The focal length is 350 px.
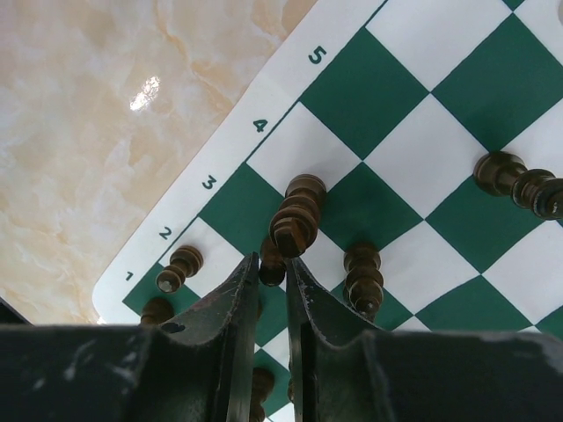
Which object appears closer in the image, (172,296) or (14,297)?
(172,296)

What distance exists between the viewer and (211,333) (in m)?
0.068

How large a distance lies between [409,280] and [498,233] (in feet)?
0.141

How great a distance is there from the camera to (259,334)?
0.187 metres

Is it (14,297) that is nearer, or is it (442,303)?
(442,303)

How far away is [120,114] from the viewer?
0.160 metres

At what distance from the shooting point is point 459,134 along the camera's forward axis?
0.138 metres

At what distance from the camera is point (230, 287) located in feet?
0.333

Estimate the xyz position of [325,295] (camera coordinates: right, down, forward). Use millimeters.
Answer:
(12, 23, 97)

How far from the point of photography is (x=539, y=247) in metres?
0.147

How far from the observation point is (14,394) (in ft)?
0.097

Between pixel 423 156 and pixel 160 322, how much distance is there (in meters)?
0.153

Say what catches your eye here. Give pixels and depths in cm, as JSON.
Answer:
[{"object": "small dark pawn", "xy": [274, 270], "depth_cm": 14.5}, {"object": "board", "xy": [405, 115], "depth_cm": 13.9}]

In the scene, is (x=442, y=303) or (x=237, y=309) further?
(x=442, y=303)

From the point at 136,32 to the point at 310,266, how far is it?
131 millimetres

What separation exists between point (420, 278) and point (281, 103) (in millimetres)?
102

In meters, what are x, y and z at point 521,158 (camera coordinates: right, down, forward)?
(0.091, -0.021, 0.129)

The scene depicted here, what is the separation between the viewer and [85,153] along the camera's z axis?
0.170 meters
